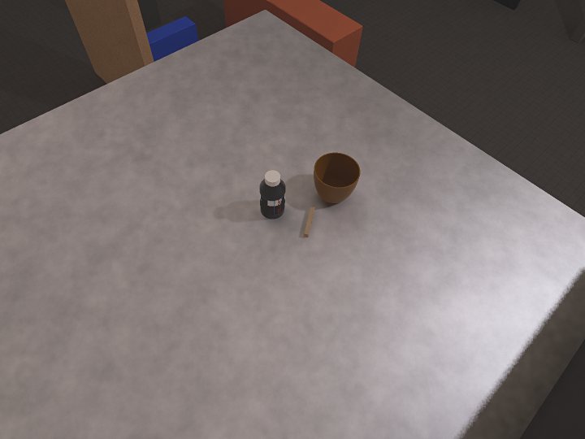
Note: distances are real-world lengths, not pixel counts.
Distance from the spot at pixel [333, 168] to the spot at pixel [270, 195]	190 millimeters
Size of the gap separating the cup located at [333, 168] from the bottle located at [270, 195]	69 millimeters
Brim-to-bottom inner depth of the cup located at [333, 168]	69 millimeters
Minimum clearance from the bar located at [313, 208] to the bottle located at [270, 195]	53 millimeters
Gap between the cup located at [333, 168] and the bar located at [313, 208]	29 millimeters
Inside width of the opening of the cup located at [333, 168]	92 millimeters
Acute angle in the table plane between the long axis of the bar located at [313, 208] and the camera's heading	9 deg
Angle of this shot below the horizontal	56 deg
